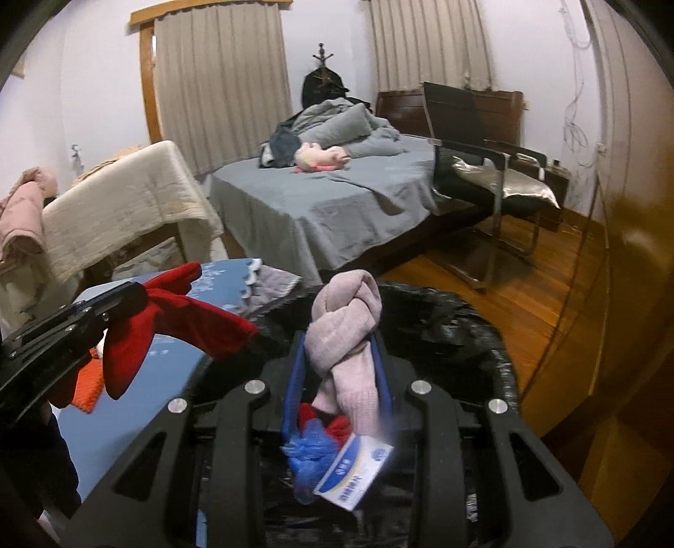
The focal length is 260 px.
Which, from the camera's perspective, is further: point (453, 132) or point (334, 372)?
point (453, 132)

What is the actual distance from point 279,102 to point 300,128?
1253 millimetres

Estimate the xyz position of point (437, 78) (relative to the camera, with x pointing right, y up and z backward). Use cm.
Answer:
(96.8, 193.7, -183.3)

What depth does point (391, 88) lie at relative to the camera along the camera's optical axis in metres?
2.31

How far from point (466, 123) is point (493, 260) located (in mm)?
744

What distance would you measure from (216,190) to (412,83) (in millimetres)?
2240

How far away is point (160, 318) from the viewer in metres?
0.15

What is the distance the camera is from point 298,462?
75 mm

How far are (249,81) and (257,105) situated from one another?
1.051 feet

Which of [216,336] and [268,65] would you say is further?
[268,65]

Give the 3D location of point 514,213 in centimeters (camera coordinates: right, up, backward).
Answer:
(69.1, 24.8, -81.8)

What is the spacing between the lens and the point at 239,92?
6.805 feet

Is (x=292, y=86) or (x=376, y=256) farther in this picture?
(x=292, y=86)

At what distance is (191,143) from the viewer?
2055 millimetres

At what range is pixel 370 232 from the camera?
105.1cm

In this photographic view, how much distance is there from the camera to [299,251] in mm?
860

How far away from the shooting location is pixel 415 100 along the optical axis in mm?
2188

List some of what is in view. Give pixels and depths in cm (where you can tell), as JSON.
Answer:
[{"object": "small box", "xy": [354, 472], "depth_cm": 6.9}, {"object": "worktop", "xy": [139, 404], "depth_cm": 22.3}, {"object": "dark sleeve", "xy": [29, 463]}]
